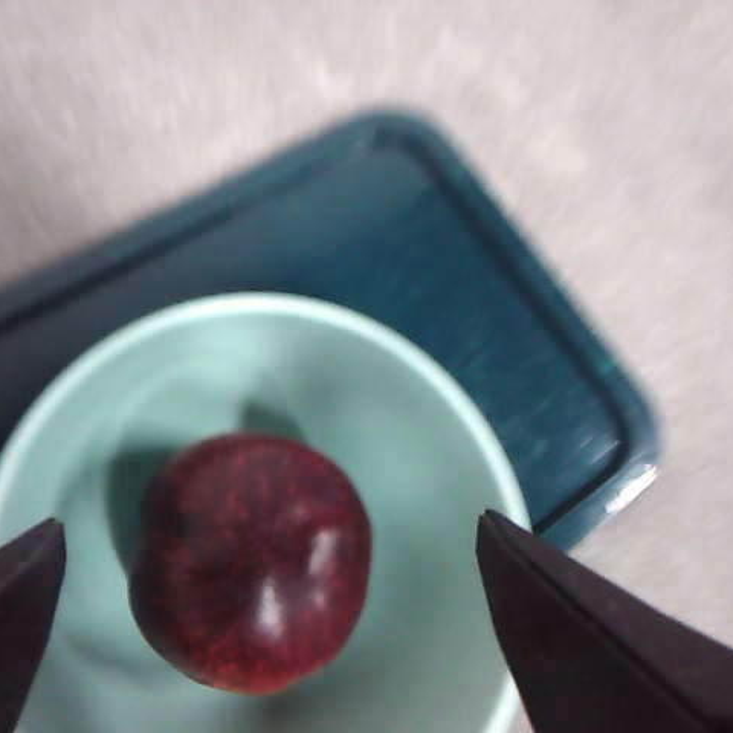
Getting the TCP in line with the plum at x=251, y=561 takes 1 centimetre left and 2 centimetres down.
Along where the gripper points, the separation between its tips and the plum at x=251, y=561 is 2 centimetres.
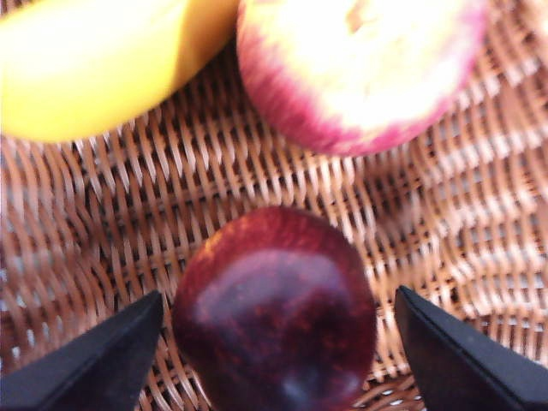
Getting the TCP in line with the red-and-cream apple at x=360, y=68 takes 2 centimetres right and 7 centimetres up.
